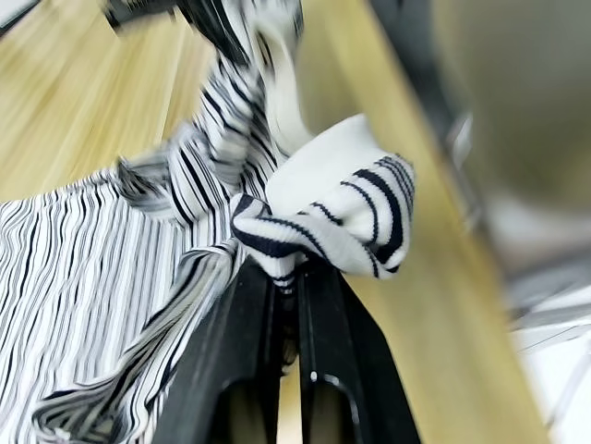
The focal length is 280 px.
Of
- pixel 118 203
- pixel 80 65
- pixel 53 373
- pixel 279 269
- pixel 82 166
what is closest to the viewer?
pixel 279 269

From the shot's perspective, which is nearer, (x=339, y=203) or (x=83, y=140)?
(x=339, y=203)

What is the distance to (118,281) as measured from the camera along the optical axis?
20.8 cm

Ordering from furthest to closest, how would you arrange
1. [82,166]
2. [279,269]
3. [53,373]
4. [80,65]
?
[80,65], [82,166], [53,373], [279,269]

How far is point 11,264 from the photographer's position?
0.852 feet

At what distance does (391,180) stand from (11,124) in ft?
2.179

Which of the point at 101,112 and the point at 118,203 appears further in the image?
the point at 101,112

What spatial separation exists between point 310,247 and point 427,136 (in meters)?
0.173

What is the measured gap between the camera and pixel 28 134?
0.418 m

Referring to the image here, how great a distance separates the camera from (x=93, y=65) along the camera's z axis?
478 millimetres

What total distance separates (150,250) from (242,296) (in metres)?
0.178

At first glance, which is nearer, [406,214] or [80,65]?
[406,214]

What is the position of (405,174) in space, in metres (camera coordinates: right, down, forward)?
(0.030, -0.018, 0.078)

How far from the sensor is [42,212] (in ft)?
0.939

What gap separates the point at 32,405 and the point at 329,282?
22.9cm

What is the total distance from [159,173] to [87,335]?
130 millimetres

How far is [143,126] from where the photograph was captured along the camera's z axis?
0.328 meters

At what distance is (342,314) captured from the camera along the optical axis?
0.061 metres

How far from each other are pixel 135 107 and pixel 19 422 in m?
0.340

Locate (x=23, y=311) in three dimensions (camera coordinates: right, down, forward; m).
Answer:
(-0.223, 0.059, 0.224)

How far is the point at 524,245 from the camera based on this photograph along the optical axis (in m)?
0.146

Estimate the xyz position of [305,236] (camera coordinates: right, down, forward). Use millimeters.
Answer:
(1, 0, 67)

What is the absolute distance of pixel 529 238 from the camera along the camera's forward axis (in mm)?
144
